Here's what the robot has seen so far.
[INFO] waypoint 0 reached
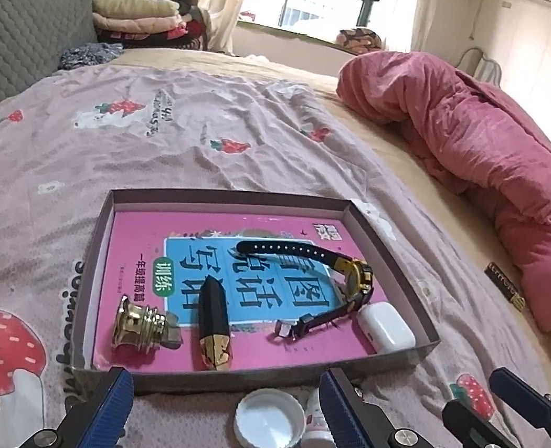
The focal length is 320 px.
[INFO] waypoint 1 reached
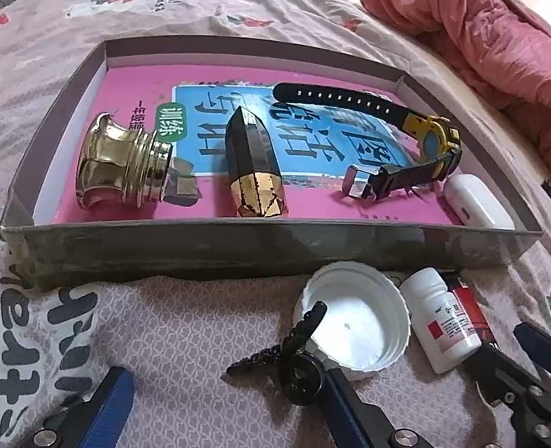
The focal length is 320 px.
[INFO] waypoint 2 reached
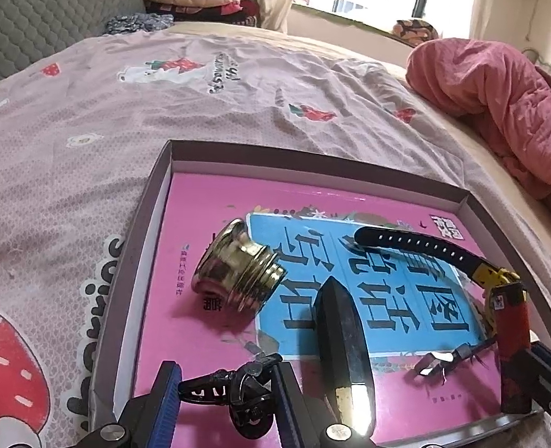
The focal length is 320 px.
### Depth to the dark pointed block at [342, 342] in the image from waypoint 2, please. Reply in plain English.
Roughly 136 mm from the viewpoint.

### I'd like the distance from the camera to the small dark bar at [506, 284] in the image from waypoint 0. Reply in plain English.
448 mm or so.

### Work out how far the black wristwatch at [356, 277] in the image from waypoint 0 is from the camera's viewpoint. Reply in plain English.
I'd estimate 294 mm.

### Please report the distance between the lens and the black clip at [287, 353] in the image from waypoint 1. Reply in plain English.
Looks like 108 mm.

